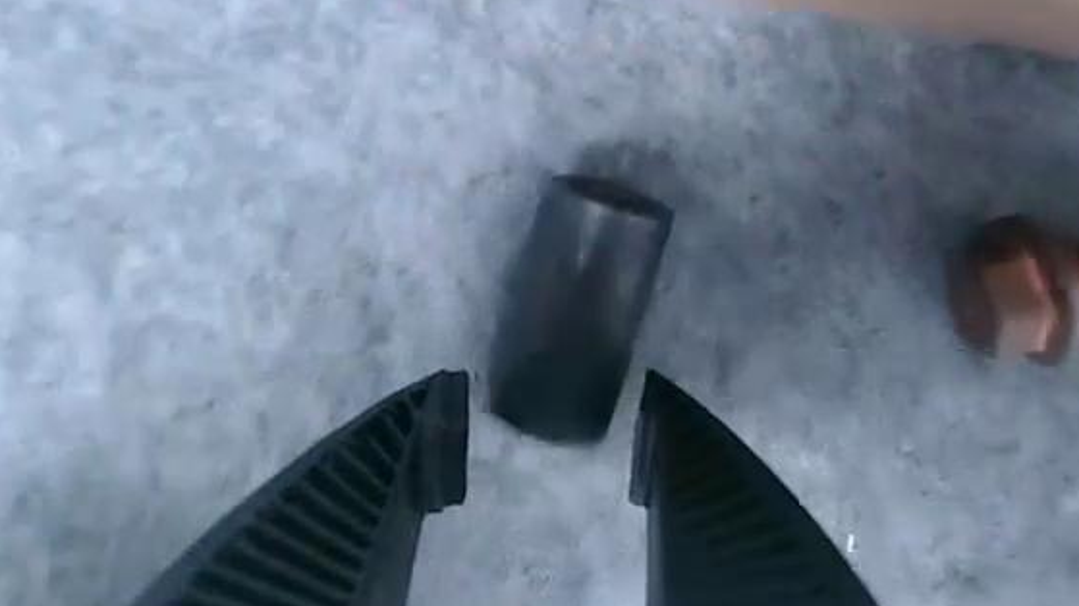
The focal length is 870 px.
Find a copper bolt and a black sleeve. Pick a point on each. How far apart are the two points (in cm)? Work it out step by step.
Copper bolt: pixel (1023, 288), depth ≈ 10.8 cm
Black sleeve: pixel (576, 302), depth ≈ 11.5 cm
Difference across the image ≈ 5.5 cm
Depth difference = 11.5 - 10.8 = 0.7 cm
Total distance = sqrt(difference across the image^2 + depth difference^2) = sqrt(5.5^2 + 0.7^2) = 5.5 cm
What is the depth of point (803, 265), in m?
0.123
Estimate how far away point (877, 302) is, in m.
0.124
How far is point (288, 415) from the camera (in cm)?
13.6
